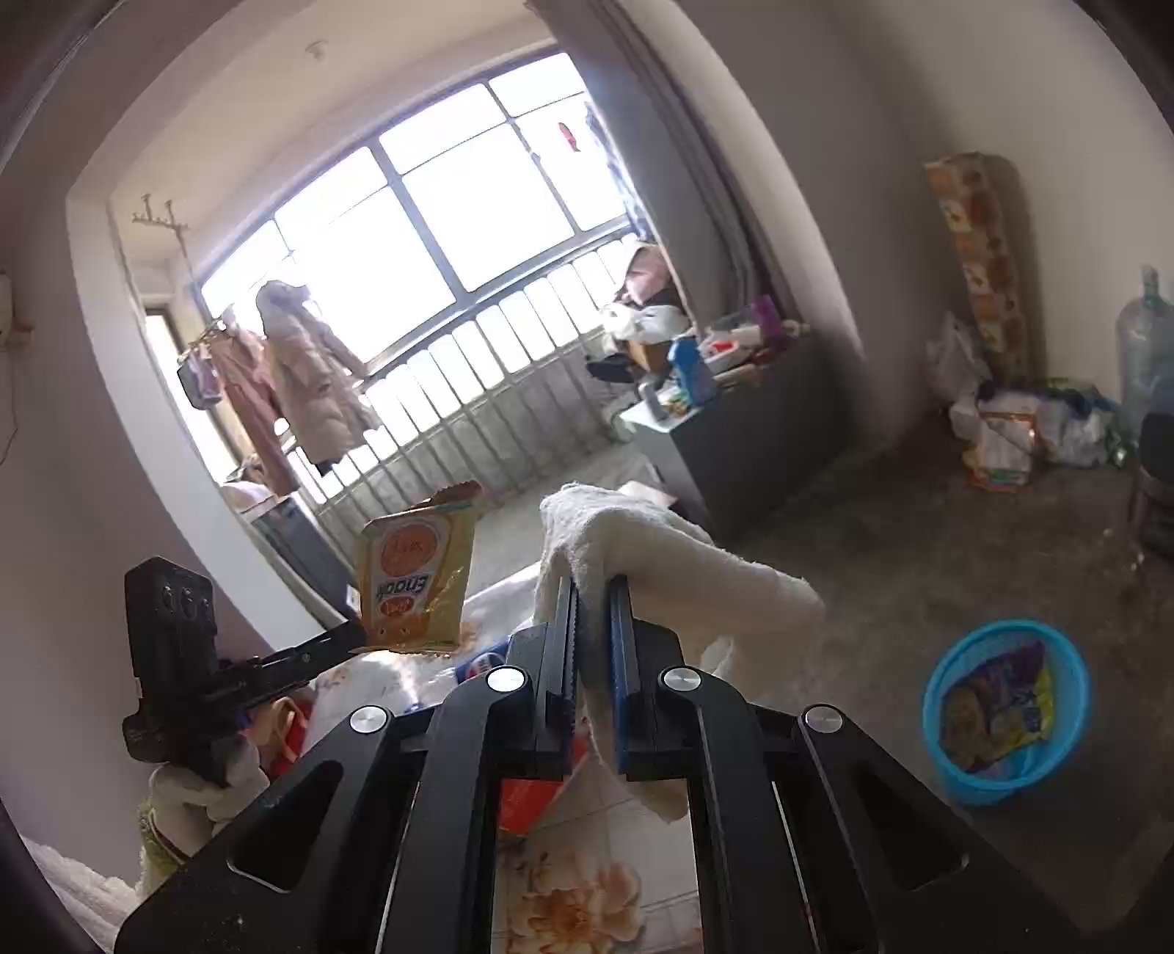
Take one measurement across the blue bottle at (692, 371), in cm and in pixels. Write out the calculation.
Actual size ≈ 18.6 cm
Opposite edges: (677, 337), (706, 402)
Size in pixels = √((706 − 677)² + (402 − 337)²) = 71 px
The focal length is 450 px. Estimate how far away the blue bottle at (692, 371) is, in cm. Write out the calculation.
Depth = focal length × actual size ÷ size in pixels = 450 × 18.6 ÷ 71 = 117.9 cm
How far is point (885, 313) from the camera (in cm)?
107.8
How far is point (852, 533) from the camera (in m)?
1.022
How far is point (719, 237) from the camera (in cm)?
132.3
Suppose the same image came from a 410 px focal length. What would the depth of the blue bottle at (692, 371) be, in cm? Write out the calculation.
Depth = focal length × actual size ÷ size in pixels = 410 × 18.6 ÷ 71 = 107.4 cm
